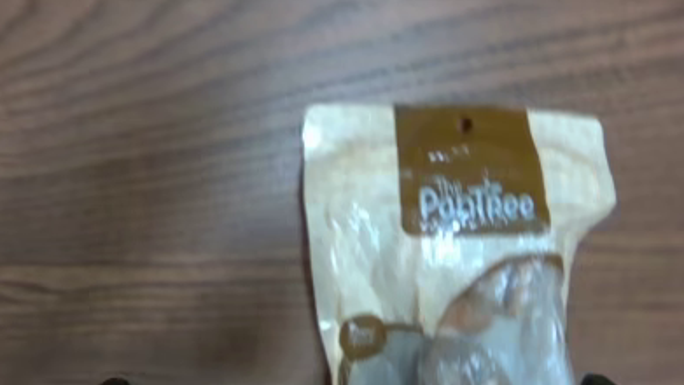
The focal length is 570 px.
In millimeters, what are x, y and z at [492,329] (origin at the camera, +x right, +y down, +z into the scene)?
(69, 64, 263)

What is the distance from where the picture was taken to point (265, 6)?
26.8cm

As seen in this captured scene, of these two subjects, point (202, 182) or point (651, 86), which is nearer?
point (202, 182)

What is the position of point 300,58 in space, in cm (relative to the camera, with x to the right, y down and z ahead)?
(-2.0, -6.3, 27.2)

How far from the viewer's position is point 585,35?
0.976ft

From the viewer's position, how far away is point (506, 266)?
0.863 feet

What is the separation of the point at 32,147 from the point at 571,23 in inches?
10.58

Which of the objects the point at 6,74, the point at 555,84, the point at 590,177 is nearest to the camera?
the point at 6,74

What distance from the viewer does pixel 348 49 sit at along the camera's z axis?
0.28 m

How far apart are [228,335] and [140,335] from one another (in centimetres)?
4.1

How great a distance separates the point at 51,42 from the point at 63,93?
0.02m

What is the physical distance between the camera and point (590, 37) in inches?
11.73

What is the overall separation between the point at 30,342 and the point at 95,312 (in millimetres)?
33

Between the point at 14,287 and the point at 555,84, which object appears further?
the point at 555,84

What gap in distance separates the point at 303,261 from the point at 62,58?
5.73 inches

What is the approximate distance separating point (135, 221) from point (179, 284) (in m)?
0.04

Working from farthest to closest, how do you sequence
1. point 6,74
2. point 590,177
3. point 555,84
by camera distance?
point 555,84
point 590,177
point 6,74

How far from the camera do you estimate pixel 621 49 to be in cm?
30.1

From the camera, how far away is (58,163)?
25.5 centimetres

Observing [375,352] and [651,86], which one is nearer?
[375,352]

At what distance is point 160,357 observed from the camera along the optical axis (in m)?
0.27

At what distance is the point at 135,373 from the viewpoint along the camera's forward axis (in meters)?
0.27

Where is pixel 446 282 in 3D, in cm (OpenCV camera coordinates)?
(4.8, 4.1, 26.2)
